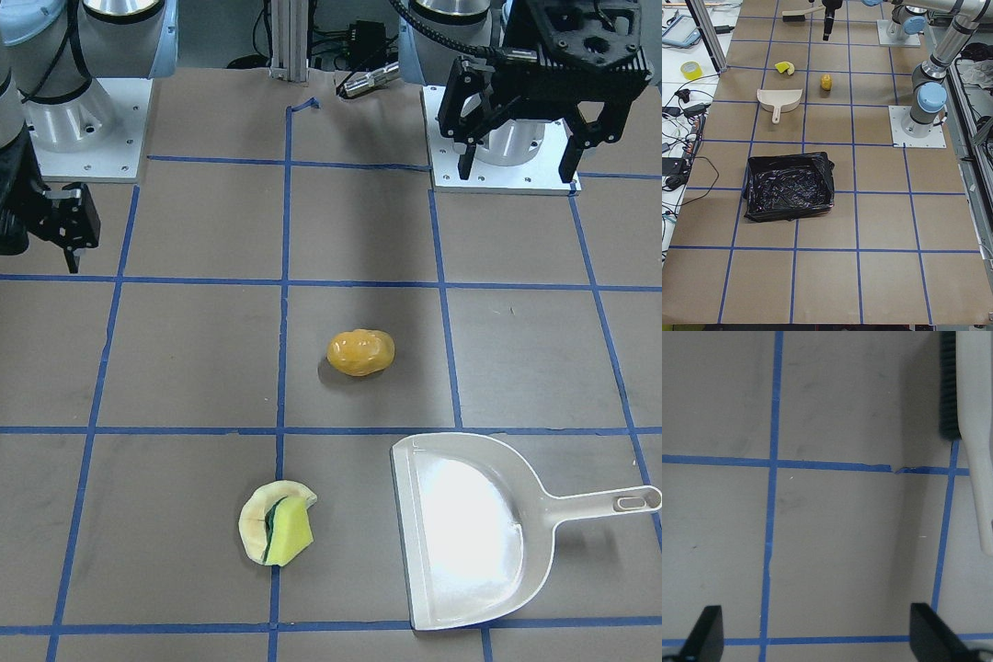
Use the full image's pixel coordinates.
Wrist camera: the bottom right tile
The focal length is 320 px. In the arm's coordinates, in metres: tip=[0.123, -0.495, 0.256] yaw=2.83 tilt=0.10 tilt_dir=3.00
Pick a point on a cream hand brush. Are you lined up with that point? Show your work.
Cream hand brush: pixel (972, 434)
Spot straight below the gripper: (781, 527)
Gap right in the image ≈ 0.217 m
Gap up in the image ≈ 0.110 m
Image right, in the arm's axes = (cos(yaw), sin(yaw)) = (cos(2.83), sin(2.83)) = (-0.952, 0.307)
Image up, in the arm's axes = (-sin(yaw), cos(yaw)) = (-0.307, -0.952)
Move = gap right × image right + gap up × image up = 0.217 × (-0.952, 0.307) + 0.110 × (-0.307, -0.952) = (-0.240, -0.038) m
Goal = tip + move = (0.123, -0.495) + (-0.240, -0.038) = (-0.117, -0.533) m
Distance to move = √((-0.240)² + (-0.038)²) = 0.243 m
Lined up (within 0.02 m)? 0.243 ≥ 0.02, so no
